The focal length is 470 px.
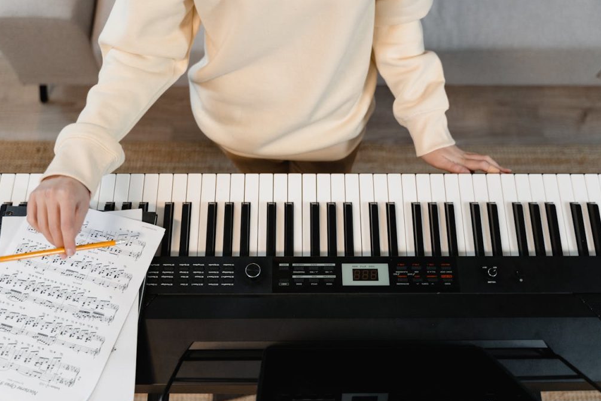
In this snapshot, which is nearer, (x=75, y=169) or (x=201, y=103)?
(x=75, y=169)

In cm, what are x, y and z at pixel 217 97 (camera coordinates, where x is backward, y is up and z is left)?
(-107, 23, 19)

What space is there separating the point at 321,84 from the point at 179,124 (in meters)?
1.15

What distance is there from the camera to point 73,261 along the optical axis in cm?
89

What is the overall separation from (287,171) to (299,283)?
608 mm

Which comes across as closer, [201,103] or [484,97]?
[201,103]

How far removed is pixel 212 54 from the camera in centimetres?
97

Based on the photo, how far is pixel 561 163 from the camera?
1.92 metres

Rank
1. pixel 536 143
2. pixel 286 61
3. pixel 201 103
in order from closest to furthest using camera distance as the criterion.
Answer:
pixel 286 61, pixel 201 103, pixel 536 143

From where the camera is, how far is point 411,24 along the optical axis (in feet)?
3.36

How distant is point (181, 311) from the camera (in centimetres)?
89

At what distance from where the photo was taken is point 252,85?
0.99m

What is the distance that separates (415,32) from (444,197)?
1.20 feet

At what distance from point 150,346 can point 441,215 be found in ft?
2.12

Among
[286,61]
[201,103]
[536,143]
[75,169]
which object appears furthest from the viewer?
[536,143]

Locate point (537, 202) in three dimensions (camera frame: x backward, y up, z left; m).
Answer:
(-1.03, 0.00, -0.52)

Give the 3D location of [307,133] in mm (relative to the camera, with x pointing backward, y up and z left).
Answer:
(-1115, 158, -16)

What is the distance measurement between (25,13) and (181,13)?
1.07 metres

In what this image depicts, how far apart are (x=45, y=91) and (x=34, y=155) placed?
0.29 m

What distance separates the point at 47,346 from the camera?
82cm

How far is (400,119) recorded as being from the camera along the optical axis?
1.13 meters

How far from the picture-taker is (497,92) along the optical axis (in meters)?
2.05

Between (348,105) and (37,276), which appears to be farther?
(348,105)
